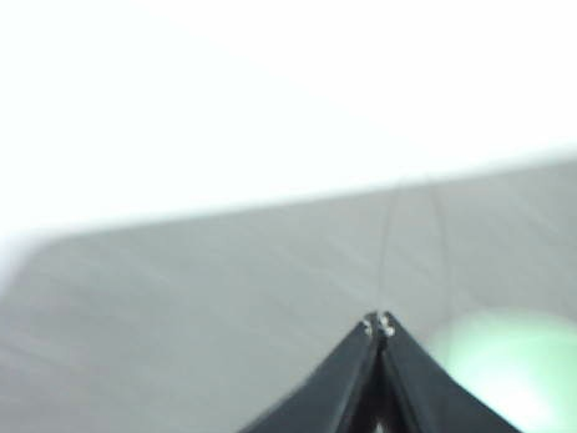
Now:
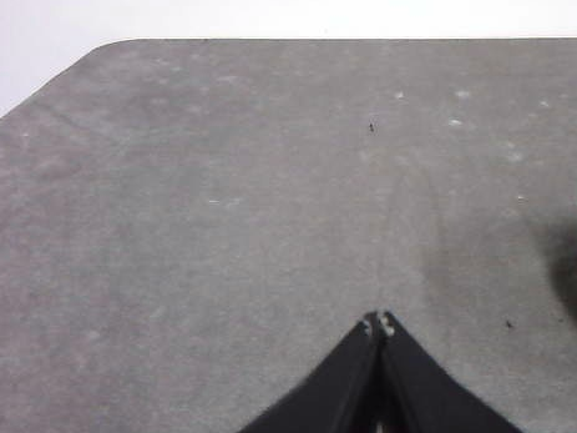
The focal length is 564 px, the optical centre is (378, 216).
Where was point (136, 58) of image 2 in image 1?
[58, 257]
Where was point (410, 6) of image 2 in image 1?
[301, 171]
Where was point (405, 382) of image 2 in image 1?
on the gripper
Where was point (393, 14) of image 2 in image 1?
[287, 178]
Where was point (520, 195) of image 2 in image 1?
hidden
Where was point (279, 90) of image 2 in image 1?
[196, 277]
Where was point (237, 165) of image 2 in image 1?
[169, 371]
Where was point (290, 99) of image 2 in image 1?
[207, 285]
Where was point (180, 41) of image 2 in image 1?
[97, 230]
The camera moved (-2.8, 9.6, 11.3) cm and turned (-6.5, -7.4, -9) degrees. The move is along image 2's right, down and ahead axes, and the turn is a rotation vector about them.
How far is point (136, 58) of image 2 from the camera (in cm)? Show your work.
In image 1: (58, 257)
Lens distortion: small
With the camera's turn undone = (58, 257) rotated by (6.5, 7.4, 9) degrees = (150, 150)
Disparity in y = 150 − 58 = 92 px
Pixels from centre = 150 − 216 = -66 px
Depth = (focal length × move down − pixels from centre × move ahead) / disparity = (564 × 9.6 − (-66) × 11.3) / 92 = (5414.4 − (-745.8)) / 92 = 6160.2 / 92 = 67.0 cm
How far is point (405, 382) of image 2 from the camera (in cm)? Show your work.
In image 1: it moves with the camera, so can't triangulate
Depth by eye ≈ 9.4 cm
